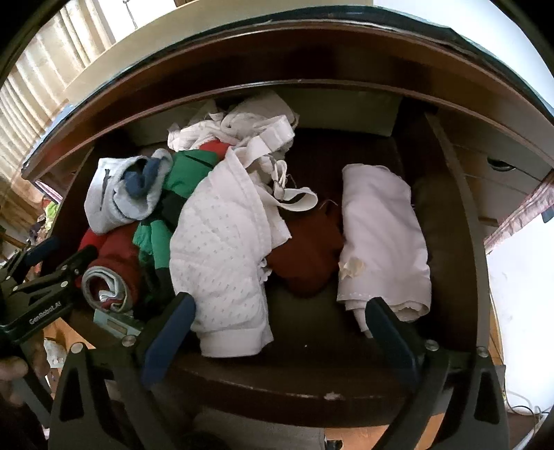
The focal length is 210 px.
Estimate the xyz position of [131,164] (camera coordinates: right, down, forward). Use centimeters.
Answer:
(-12.2, -6.2, 13.9)

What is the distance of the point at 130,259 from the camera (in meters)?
0.149

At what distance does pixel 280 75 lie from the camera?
110 millimetres

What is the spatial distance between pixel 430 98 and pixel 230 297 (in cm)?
18.9

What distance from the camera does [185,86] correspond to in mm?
115

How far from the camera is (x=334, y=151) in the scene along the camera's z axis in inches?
8.37

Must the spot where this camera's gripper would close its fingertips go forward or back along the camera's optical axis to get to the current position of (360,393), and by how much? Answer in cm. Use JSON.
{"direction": "back", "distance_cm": 6.2}

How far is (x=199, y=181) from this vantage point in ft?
0.503

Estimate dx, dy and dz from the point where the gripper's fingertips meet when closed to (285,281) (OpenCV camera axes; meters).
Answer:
(0.005, -0.002, 0.042)

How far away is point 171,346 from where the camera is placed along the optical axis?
0.078 metres

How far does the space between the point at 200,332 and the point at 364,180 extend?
16.9 centimetres

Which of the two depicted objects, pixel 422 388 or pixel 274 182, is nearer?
pixel 422 388

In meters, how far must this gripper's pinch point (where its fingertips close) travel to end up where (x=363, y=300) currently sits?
0.055

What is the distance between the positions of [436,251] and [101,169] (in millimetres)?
301

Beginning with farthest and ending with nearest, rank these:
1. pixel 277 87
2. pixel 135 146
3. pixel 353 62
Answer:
1. pixel 135 146
2. pixel 277 87
3. pixel 353 62

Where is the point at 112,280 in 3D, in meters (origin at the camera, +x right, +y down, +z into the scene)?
(-0.119, 0.030, 0.118)

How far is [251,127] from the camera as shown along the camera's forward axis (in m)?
0.169

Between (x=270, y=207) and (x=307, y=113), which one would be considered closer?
(x=270, y=207)

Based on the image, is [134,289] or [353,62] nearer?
[353,62]

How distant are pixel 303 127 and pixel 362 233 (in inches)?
5.91

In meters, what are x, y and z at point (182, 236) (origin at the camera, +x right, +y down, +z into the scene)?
(-0.058, -0.002, 0.122)

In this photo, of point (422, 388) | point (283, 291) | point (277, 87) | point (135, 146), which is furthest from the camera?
point (135, 146)

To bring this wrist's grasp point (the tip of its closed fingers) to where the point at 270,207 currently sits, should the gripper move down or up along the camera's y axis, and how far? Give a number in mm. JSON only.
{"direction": "up", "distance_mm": 56}

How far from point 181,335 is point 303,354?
0.318ft

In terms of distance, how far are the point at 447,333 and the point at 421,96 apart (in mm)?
169

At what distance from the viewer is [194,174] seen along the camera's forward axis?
6.07 inches

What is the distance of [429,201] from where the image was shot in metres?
0.142
